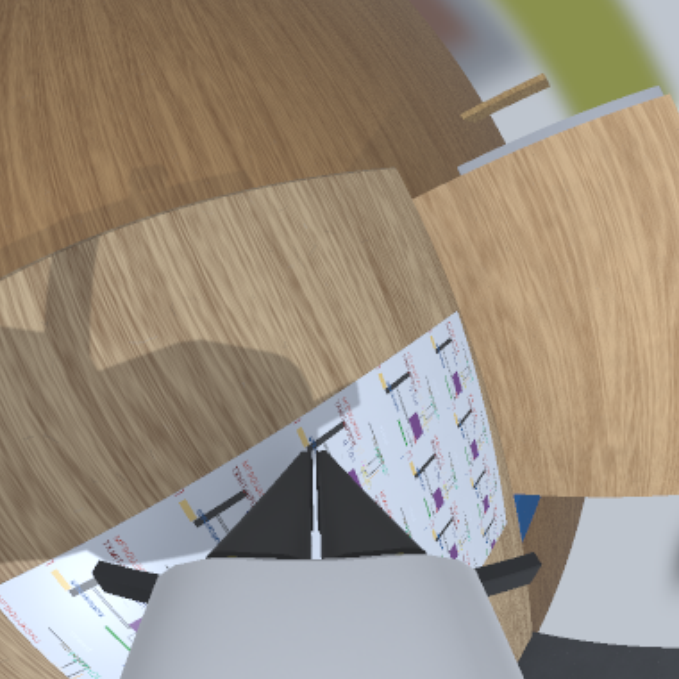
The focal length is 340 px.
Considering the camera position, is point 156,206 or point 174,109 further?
point 174,109

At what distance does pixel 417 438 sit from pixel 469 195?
470 millimetres

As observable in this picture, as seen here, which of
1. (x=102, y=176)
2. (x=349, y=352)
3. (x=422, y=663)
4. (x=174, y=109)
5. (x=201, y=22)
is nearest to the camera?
(x=422, y=663)

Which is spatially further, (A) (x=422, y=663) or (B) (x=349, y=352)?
(B) (x=349, y=352)

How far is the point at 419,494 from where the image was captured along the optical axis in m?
0.180

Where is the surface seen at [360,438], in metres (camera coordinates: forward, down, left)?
(0.156, 0.047, -0.010)

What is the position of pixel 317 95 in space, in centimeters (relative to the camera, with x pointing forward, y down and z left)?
(118.3, -104.3, 8.2)

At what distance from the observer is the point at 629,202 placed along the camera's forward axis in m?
0.334

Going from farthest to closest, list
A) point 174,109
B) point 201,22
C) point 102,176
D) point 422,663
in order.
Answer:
point 201,22, point 174,109, point 102,176, point 422,663

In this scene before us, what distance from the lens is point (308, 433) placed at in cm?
13.7

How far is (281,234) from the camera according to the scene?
0.144 metres

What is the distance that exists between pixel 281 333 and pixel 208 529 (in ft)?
0.271

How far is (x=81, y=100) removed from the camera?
566 mm

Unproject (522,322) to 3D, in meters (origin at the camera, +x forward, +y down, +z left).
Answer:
(0.542, -0.030, -0.327)

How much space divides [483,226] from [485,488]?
435 millimetres

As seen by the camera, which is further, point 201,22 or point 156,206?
point 201,22

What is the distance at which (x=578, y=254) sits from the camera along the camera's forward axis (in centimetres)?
42.7

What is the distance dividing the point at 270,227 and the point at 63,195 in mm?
790

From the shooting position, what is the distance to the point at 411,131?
166.0cm

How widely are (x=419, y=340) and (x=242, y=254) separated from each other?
0.116m

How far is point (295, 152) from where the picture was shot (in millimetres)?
1047

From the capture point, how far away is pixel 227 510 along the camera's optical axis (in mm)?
108

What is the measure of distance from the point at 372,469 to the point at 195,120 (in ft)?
3.506
